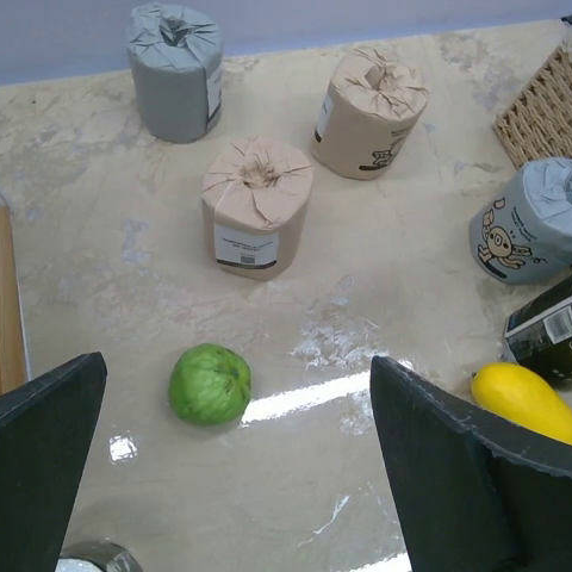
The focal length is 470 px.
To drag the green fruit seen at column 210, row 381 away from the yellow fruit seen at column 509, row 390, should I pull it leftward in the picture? yes
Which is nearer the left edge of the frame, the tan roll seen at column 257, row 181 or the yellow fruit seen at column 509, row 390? the tan roll
